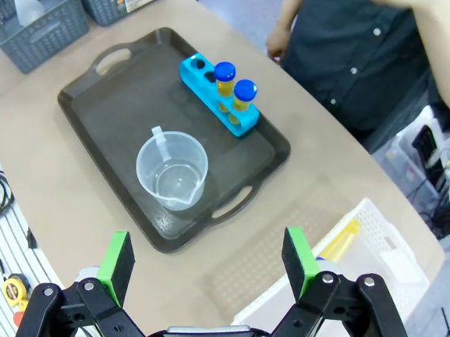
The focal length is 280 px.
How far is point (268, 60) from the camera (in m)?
0.581
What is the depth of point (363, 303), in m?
0.082
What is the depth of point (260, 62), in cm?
57.8
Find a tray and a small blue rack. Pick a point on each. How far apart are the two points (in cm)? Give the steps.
Tray: at (112, 108), depth ~ 53.1 cm
Small blue rack: at (196, 69), depth ~ 49.6 cm
Difference across the image ~ 17.7 cm
Depth difference = 53.1 - 49.6 = 3.5 cm
Straight-line distance = sqrt(difference across the image**2 + depth difference**2) = sqrt(17.7**2 + 3.5**2) = 18.0 cm
